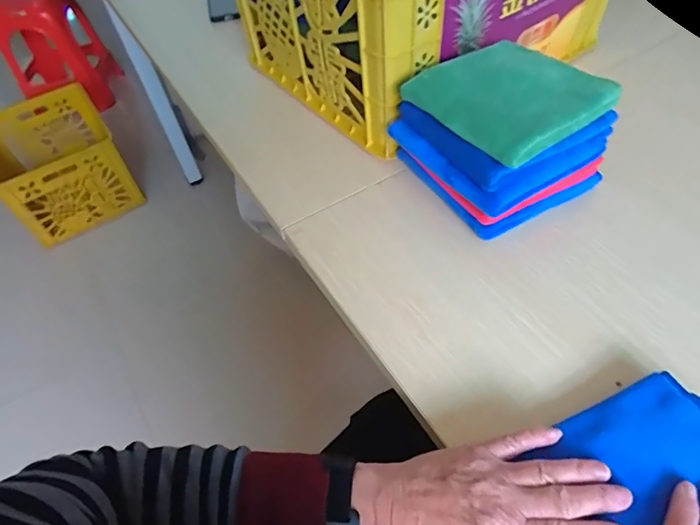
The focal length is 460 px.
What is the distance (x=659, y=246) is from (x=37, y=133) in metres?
2.338

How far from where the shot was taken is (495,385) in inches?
15.91

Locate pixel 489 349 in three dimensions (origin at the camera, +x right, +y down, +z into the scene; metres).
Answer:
(0.132, 0.082, 0.429)

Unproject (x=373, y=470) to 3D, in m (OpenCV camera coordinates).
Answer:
(0.017, 0.151, 0.330)

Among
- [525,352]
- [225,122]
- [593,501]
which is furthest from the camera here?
[225,122]

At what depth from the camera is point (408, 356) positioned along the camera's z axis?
0.433m

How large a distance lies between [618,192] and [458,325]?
272 mm

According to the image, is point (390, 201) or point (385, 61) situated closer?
point (385, 61)

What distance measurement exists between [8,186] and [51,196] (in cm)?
13.1

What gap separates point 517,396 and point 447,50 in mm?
399

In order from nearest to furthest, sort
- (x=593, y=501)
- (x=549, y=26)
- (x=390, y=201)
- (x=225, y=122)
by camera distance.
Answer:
1. (x=593, y=501)
2. (x=390, y=201)
3. (x=549, y=26)
4. (x=225, y=122)

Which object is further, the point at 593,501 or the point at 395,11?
the point at 395,11

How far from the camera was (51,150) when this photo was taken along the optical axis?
2.113 metres

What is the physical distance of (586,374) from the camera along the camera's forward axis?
39.7 cm

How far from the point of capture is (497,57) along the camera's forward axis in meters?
0.515

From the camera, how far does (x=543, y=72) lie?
1.597 ft

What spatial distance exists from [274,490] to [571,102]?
17.26 inches

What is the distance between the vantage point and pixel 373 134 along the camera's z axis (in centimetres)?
60.5

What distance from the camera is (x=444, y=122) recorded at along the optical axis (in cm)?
45.9

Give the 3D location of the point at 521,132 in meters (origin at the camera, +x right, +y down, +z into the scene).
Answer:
(0.160, -0.121, 0.426)

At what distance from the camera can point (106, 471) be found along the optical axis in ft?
0.984

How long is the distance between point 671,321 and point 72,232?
194.9 cm

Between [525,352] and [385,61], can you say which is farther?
[385,61]
